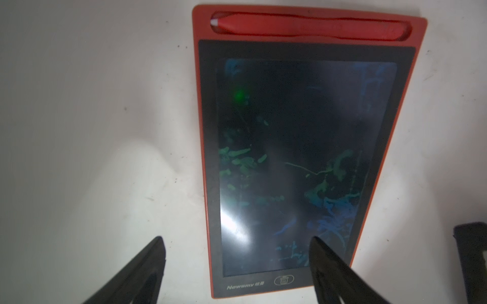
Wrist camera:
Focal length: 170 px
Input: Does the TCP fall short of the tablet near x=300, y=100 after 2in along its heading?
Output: No.
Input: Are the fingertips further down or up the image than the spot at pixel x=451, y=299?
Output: Up.
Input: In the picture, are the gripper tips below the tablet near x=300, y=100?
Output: Yes.
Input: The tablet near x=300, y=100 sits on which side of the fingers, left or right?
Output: Right.
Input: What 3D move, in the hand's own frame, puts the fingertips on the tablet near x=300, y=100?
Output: 1.4in to the right / 2.6in up / 1.6in forward.
